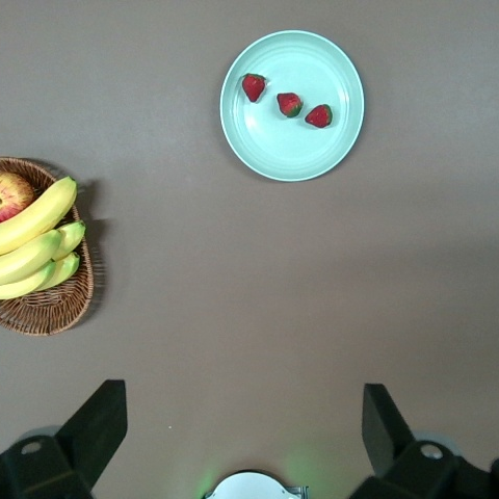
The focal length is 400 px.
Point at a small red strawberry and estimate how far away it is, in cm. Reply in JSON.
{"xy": [252, 82], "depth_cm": 54.0}
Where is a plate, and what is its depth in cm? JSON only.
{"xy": [282, 148], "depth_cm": 58.6}
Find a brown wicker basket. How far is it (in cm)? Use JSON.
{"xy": [46, 312], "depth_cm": 65.3}
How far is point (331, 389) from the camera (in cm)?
67.9
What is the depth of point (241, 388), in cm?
68.5
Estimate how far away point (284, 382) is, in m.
0.680
